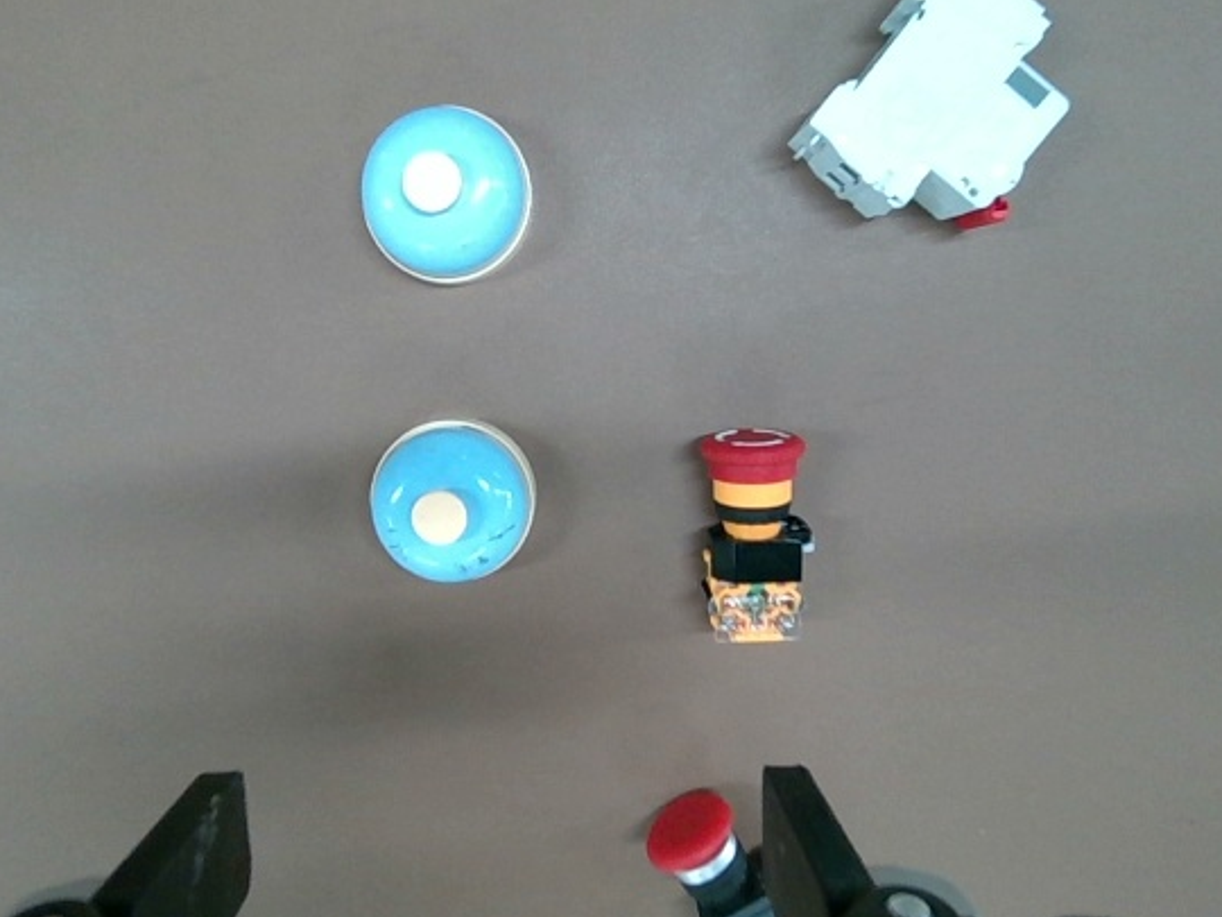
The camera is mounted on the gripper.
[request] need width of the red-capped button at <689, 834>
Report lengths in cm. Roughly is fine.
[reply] 3 cm.
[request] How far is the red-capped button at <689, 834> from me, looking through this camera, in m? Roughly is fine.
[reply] 0.35 m.
